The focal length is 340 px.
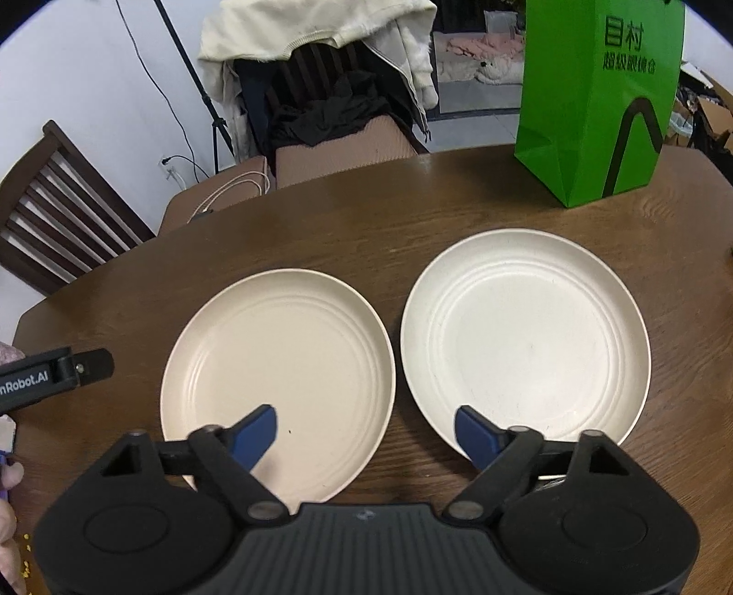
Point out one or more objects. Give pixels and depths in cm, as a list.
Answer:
- tabletop (367,229): 34.0 cm

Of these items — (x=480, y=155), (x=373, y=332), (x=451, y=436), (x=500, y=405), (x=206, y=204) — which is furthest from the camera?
(x=206, y=204)

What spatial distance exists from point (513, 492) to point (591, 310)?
0.250 meters

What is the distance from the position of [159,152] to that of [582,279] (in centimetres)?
156.3

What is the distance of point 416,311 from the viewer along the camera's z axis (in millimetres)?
260

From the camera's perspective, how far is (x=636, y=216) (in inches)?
11.53

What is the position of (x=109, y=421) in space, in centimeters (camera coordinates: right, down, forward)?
(-29.2, 10.3, 29.5)

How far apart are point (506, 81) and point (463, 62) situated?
0.453 metres

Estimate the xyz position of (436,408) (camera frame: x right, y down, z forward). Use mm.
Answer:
(48, 54, 229)

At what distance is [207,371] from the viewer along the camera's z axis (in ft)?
0.943

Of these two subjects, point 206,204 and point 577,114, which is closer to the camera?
point 577,114

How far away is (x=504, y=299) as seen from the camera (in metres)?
0.269

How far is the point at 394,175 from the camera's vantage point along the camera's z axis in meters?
0.374

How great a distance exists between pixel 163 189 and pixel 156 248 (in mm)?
1042

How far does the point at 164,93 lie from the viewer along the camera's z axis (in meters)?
1.093

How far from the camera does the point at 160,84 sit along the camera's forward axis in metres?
1.023

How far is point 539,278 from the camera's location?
10.60 inches

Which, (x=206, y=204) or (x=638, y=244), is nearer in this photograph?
(x=638, y=244)
